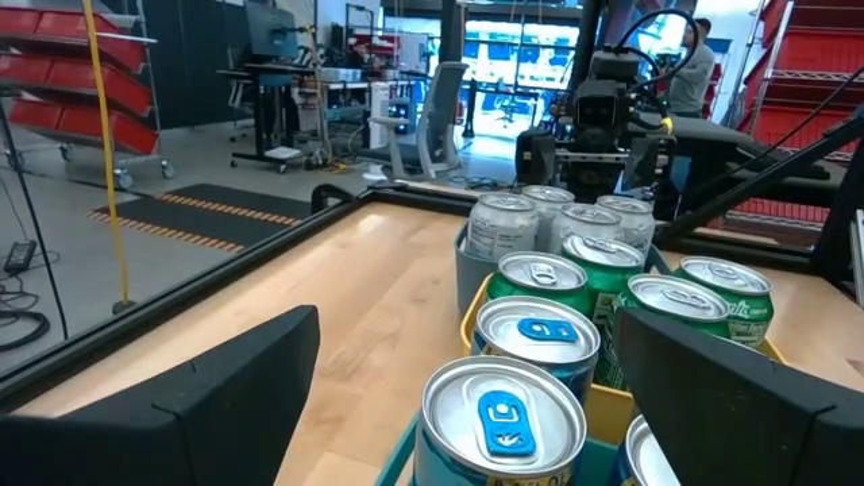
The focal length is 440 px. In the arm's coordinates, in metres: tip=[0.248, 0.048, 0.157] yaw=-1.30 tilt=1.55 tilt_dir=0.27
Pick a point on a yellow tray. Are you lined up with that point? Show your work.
Yellow tray: at (610, 409)
Spot straight below the gripper: (461, 456)
Gap right in the picture ≈ 0.100 m
Gap up in the picture ≈ 0.108 m
Picture right, in the arm's axes = (cos(yaw), sin(yaw)) = (cos(-1.30), sin(-1.30)) = (0.267, -0.964)
Picture up, in the arm's axes = (-sin(yaw), cos(yaw)) = (0.964, 0.267)
Move = gap right · picture right + gap up · picture up = 0.100 · (0.267, -0.964) + 0.108 · (0.964, 0.267) = (0.131, -0.068) m
Target = tip + move = (0.248, 0.048) + (0.131, -0.068) = (0.379, -0.020) m
Length of the move = √(0.131² + (-0.068)²) = 0.148 m
Lined up (within 0.02 m)? 0.148 ≥ 0.02, so no
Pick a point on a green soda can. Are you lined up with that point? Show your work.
Green soda can: at (535, 274)
Spot straight below the gripper: (461, 456)
Gap right in the picture ≈ 0.055 m
Gap up in the picture ≈ 0.155 m
Picture right, in the arm's axes = (cos(yaw), sin(yaw)) = (cos(-1.30), sin(-1.30)) = (0.267, -0.964)
Picture up, in the arm's axes = (-sin(yaw), cos(yaw)) = (0.964, 0.267)
Move = gap right · picture right + gap up · picture up = 0.055 · (0.267, -0.964) + 0.155 · (0.964, 0.267) = (0.164, -0.012) m
Target = tip + move = (0.248, 0.048) + (0.164, -0.012) = (0.412, 0.036) m
Length of the move = √(0.164² + (-0.012)²) = 0.164 m
Lined up (within 0.02 m)? 0.164 ≥ 0.02, so no
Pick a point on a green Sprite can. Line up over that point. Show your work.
Green Sprite can: at (743, 285)
Spot straight below the gripper: (461, 456)
Gap right in the picture ≈ 0.195 m
Gap up in the picture ≈ 0.162 m
Picture right, in the arm's axes = (cos(yaw), sin(yaw)) = (cos(-1.30), sin(-1.30)) = (0.267, -0.964)
Picture up, in the arm's axes = (-sin(yaw), cos(yaw)) = (0.964, 0.267)
Move = gap right · picture right + gap up · picture up = 0.195 · (0.267, -0.964) + 0.162 · (0.964, 0.267) = (0.208, -0.145) m
Target = tip + move = (0.248, 0.048) + (0.208, -0.145) = (0.456, -0.097) m
Length of the move = √(0.208² + (-0.145)²) = 0.254 m
Lined up before the move (within 0.02 m)? 0.254 ≥ 0.02, so no
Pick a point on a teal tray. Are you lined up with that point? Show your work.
Teal tray: at (598, 452)
Spot straight below the gripper: (461, 456)
Gap right in the picture ≈ 0.096 m
Gap up in the picture ≈ 0.102 m
Picture right, in the arm's axes = (cos(yaw), sin(yaw)) = (cos(-1.30), sin(-1.30)) = (0.267, -0.964)
Picture up, in the arm's axes = (-sin(yaw), cos(yaw)) = (0.964, 0.267)
Move = gap right · picture right + gap up · picture up = 0.096 · (0.267, -0.964) + 0.102 · (0.964, 0.267) = (0.124, -0.065) m
Target = tip + move = (0.248, 0.048) + (0.124, -0.065) = (0.372, -0.017) m
Length of the move = √(0.124² + (-0.065)²) = 0.140 m
Lined up (within 0.02 m)? 0.140 ≥ 0.02, so no
